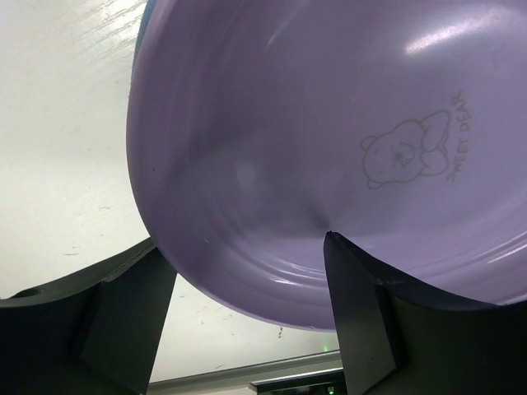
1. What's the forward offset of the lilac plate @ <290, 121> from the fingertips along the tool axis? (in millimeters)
25 mm ahead.
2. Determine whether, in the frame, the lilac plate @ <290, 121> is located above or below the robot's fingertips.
The lilac plate @ <290, 121> appears above the robot's fingertips in the frame.
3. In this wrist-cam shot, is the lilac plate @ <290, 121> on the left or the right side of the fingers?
Right, as far as I can tell.
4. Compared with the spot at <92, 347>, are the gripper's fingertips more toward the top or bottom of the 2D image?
The gripper's fingertips are closer to the top edge than the spot at <92, 347>.
